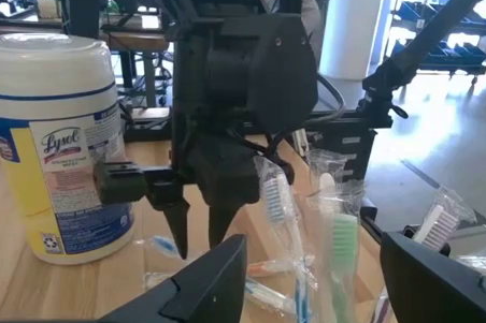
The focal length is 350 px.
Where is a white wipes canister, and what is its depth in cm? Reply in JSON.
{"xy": [48, 145], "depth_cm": 29.3}
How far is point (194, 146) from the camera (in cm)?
28.4
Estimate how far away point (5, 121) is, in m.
0.279
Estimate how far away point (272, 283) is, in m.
0.364
